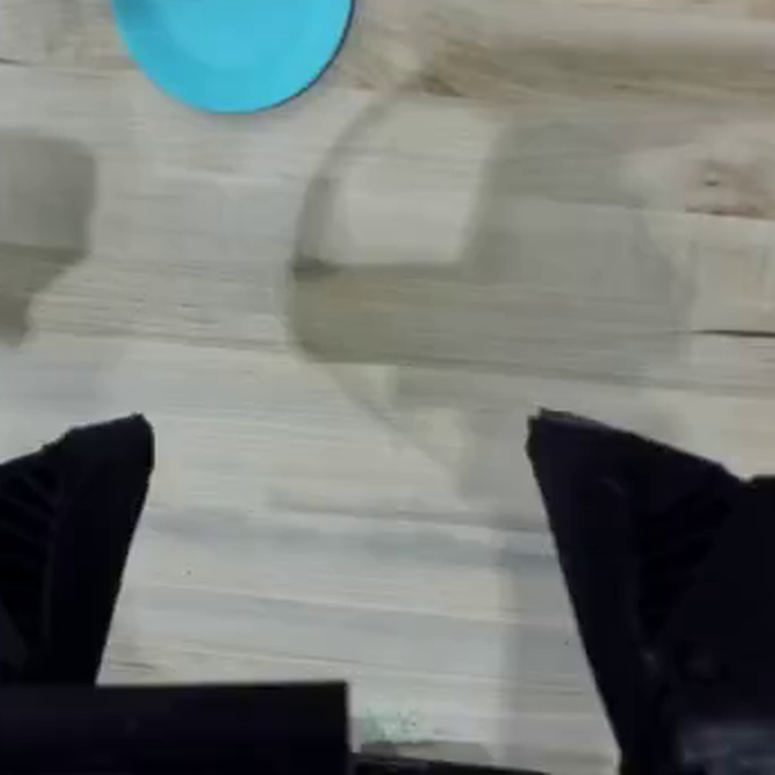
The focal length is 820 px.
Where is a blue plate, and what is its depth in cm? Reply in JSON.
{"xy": [232, 48], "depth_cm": 39.6}
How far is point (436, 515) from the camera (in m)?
0.456
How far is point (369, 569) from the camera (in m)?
0.466
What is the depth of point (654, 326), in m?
0.422
